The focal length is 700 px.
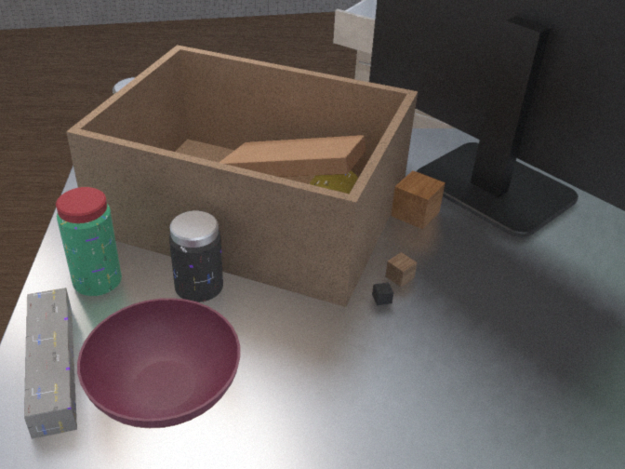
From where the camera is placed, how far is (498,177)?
1.099 m

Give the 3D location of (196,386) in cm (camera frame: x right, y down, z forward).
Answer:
(-13.3, 17.5, 80.7)

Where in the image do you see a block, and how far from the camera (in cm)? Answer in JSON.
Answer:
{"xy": [382, 293], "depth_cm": 91.7}

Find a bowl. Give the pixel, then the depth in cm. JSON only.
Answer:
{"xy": [159, 362], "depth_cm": 83.3}

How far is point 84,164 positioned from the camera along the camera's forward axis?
0.942 meters

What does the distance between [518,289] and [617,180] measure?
205 millimetres

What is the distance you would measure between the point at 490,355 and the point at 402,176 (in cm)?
34.2

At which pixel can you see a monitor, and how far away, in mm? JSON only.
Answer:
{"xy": [557, 102], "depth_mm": 1001}

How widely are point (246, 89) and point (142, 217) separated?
0.296 m

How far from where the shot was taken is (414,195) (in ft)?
3.404

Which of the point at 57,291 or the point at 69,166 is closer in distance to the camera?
the point at 57,291

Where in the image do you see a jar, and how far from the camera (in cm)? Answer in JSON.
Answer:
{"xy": [88, 241], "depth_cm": 85.8}

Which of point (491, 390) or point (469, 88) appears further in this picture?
point (469, 88)

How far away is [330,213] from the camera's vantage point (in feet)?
2.762

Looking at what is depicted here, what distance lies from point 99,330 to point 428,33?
0.682m

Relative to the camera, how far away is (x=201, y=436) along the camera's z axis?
760 millimetres

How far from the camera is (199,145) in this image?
121.6 cm

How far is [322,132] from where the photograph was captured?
44.31 inches

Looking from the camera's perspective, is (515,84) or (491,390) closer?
(491,390)

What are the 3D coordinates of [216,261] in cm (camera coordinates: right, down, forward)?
(-12.2, 3.4, 88.8)

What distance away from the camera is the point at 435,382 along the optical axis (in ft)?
2.732
